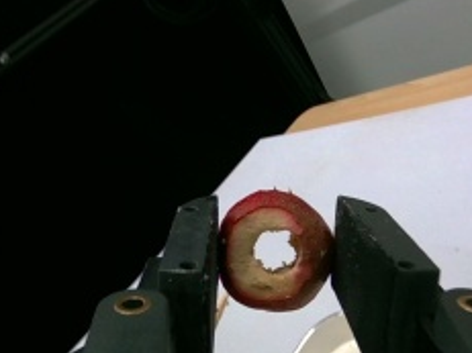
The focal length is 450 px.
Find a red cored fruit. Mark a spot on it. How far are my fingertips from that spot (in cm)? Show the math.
Where the fingertips would meet: at (273, 240), depth ≈ 11.2 cm
Red cored fruit: at (278, 288), depth ≈ 8.5 cm
Ahead = object depth - fingertip depth = 8.5 - 11.2 = -2.7 cm
Right of the fingertips ≈ -0.1 cm
Down from the fingertips ≈ 0.7 cm
Total distance = √(ahead² + right² + down²) = √((-2.7)² + (-0.1)² + 0.7²) = 2.8 cm
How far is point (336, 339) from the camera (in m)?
0.268
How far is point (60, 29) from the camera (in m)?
1.332
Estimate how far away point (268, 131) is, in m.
1.857
